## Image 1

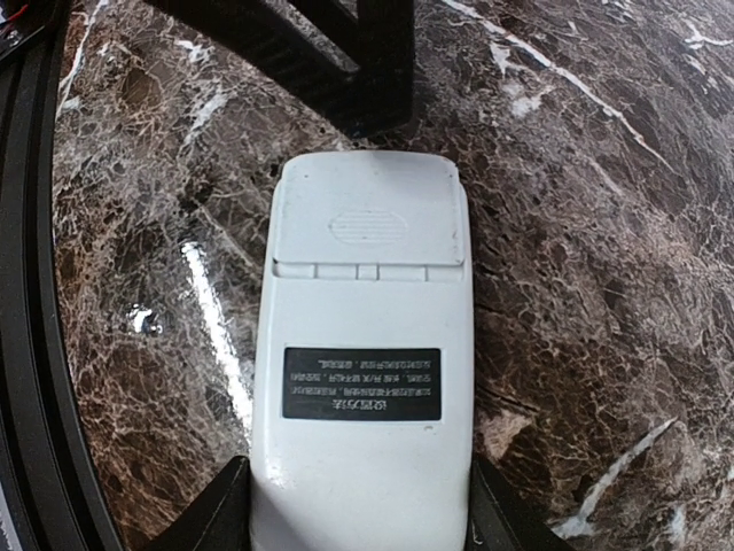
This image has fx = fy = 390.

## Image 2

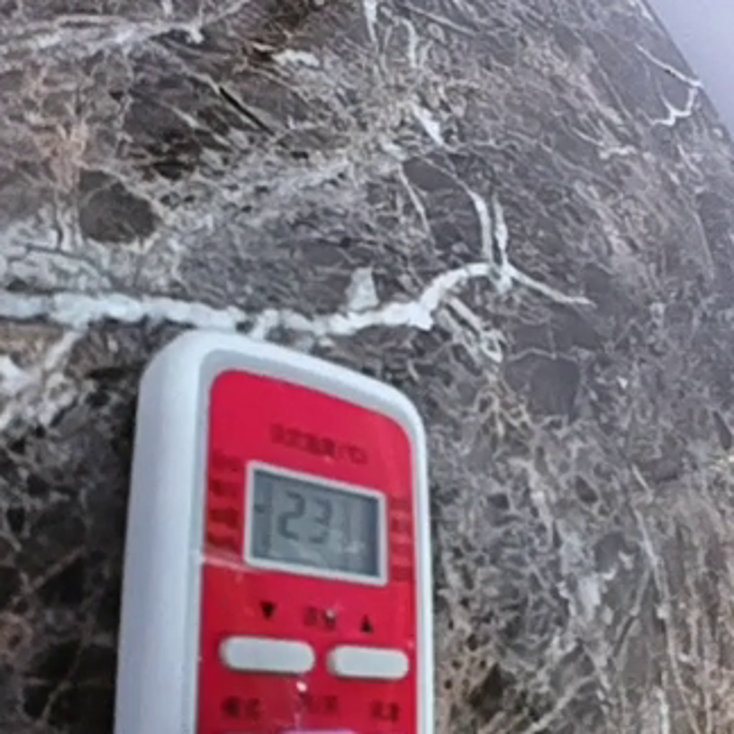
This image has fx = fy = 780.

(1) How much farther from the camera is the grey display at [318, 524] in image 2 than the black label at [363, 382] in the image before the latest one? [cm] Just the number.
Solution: 3.4
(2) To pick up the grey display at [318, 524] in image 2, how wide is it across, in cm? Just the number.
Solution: 1.6
